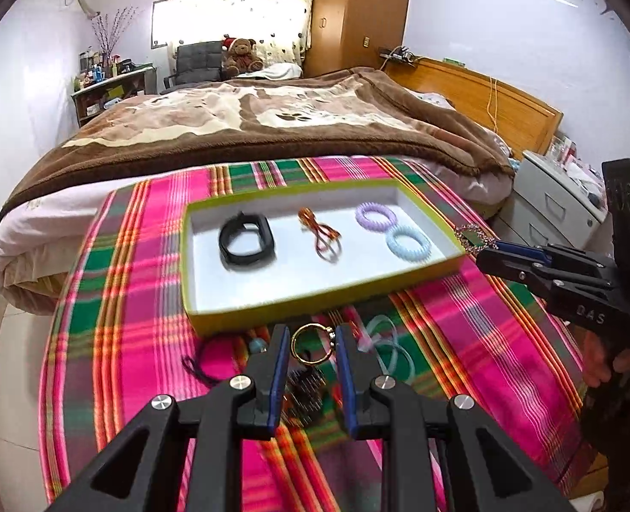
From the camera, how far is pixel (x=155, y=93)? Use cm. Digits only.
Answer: 164.2
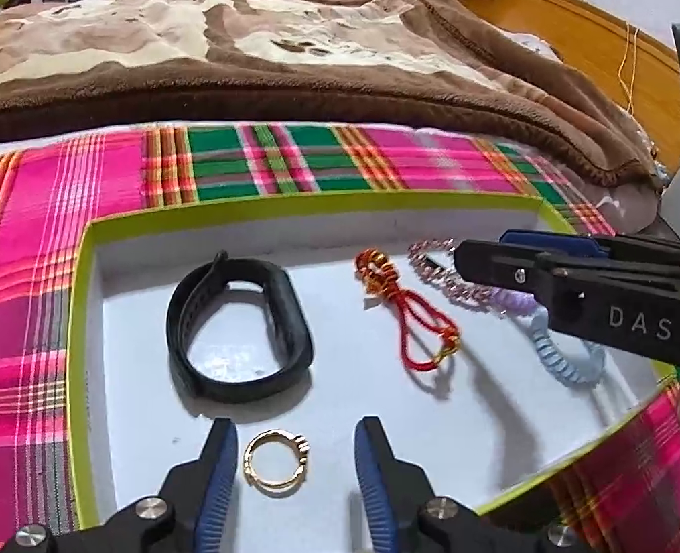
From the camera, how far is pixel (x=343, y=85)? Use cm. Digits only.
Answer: 44.8
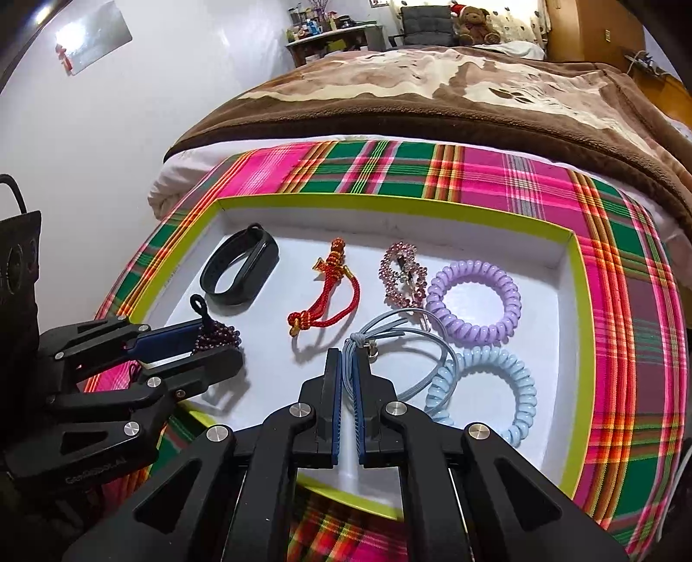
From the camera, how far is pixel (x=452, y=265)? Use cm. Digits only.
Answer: 14.3
